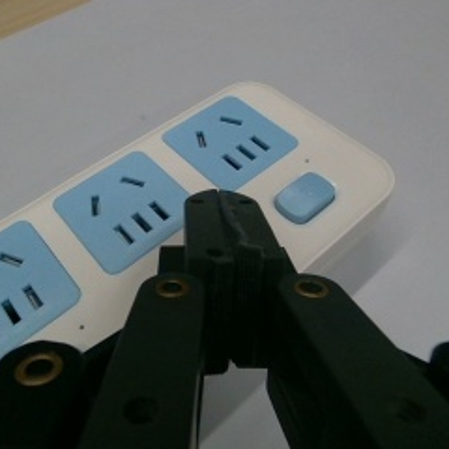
Moving a pointer leftward across the image, is the power strip reached after the blue button at (305, 197)?
yes
If the frame were rotated by one half-turn, where would the power strip sit relative to the blue button at (305, 197), left or right?
right
